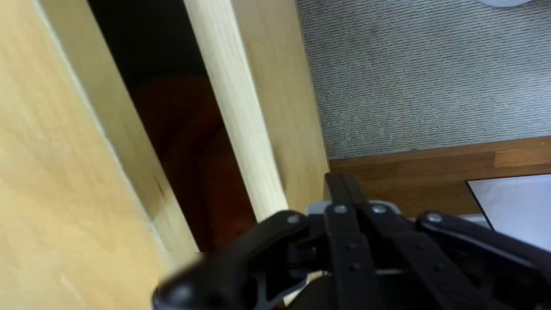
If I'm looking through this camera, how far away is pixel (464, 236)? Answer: About 108 millimeters
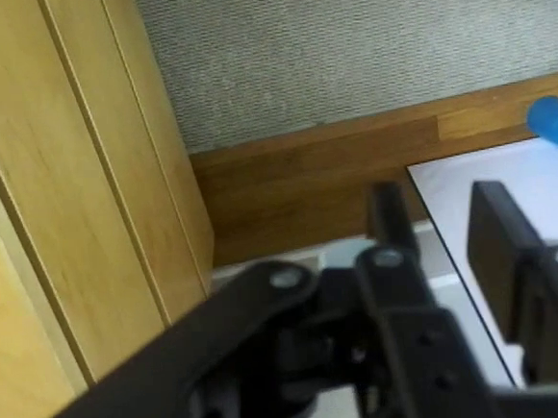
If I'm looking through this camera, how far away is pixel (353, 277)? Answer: About 129 millimeters
